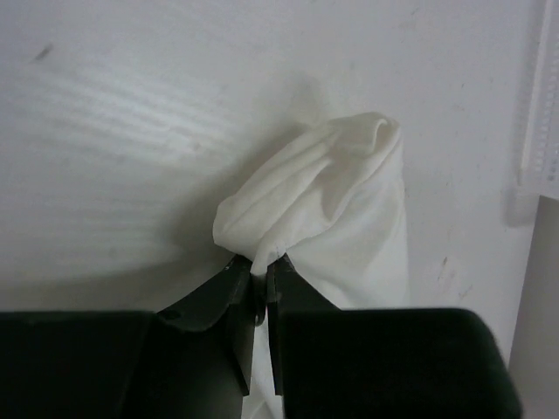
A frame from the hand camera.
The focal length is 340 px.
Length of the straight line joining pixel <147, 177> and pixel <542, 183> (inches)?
20.4 inches
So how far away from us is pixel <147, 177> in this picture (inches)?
4.8 inches
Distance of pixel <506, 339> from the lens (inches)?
21.9 inches
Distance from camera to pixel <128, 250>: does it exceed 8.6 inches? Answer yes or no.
no
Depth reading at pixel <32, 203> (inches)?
3.9 inches
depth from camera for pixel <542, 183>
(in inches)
17.6 inches
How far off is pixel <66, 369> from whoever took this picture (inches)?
1.2 inches
